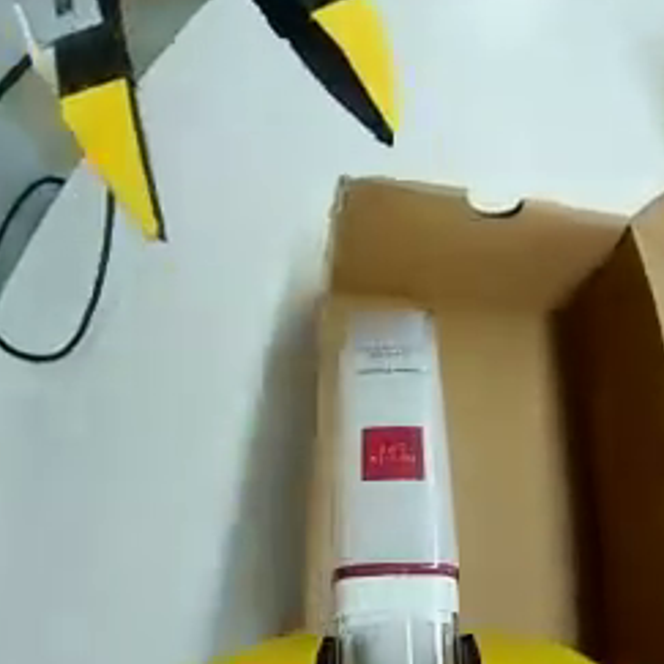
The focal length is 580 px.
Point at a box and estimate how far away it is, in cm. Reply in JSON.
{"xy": [646, 501], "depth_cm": 24.2}
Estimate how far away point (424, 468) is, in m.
0.14
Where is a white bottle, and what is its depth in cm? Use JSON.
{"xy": [397, 558], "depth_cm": 12.4}
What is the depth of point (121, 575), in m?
0.25
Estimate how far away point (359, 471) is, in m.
0.14
